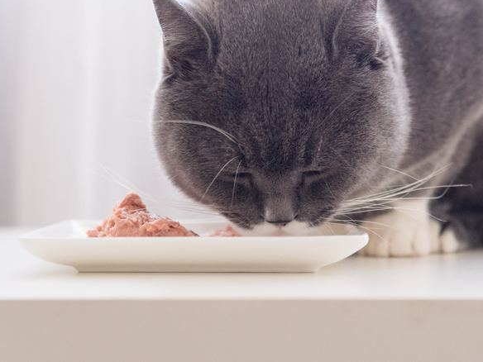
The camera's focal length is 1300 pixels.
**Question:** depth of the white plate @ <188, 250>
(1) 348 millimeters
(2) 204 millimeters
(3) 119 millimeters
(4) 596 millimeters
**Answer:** (4) 596 millimeters

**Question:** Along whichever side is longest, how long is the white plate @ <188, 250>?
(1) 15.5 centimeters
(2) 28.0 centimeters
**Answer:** (1) 15.5 centimeters

